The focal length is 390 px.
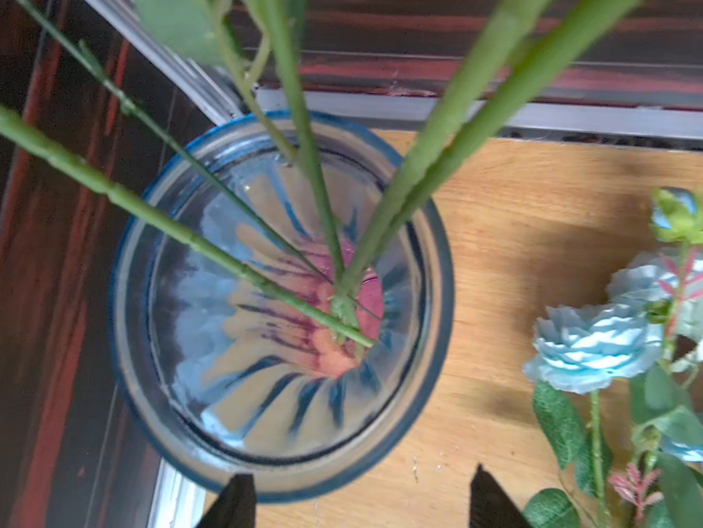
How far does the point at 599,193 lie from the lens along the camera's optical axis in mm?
291

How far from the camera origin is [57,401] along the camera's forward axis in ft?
0.937

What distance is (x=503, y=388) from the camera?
287 millimetres

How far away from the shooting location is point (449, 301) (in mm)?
108

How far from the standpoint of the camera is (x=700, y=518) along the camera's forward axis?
207 mm

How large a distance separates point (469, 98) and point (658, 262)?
0.241 metres

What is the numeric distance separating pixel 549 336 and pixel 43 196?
340mm

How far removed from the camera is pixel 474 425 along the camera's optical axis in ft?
0.946

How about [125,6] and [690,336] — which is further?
[125,6]

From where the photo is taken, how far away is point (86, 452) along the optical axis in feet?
1.028

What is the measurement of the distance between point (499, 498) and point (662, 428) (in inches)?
7.25

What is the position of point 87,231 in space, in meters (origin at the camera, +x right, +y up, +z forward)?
(-0.195, 0.023, 0.288)

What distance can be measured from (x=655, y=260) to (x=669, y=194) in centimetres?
3.9

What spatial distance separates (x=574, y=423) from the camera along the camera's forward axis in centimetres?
23.9

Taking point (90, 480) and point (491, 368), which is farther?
point (90, 480)

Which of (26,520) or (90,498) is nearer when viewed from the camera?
(26,520)

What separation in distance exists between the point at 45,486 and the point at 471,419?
319 mm

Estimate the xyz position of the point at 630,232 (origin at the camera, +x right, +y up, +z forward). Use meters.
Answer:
(0.205, 0.021, 0.283)

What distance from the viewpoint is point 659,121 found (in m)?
0.289

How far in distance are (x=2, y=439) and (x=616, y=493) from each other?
0.395 m

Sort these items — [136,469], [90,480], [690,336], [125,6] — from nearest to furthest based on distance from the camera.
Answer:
[690,336] < [125,6] < [90,480] < [136,469]

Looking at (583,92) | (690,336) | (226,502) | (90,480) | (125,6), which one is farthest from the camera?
(90,480)

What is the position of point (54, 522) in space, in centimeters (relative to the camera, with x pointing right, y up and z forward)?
(-22.7, -18.4, 29.4)
